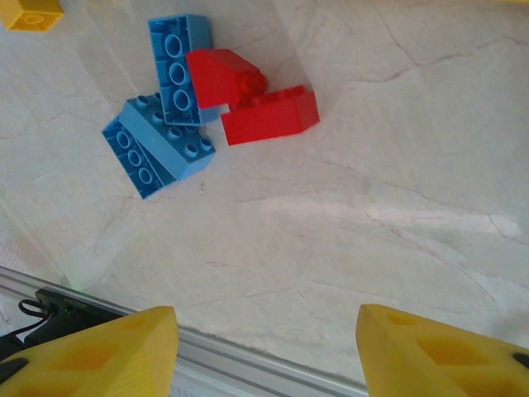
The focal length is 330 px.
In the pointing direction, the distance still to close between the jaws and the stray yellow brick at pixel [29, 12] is 0.205m.
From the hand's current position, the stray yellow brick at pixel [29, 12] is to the left.
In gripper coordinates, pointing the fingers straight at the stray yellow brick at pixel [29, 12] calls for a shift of 0.173m left and 0.091m up.
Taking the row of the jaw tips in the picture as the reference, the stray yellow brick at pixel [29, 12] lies above it.
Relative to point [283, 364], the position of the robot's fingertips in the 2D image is higher.
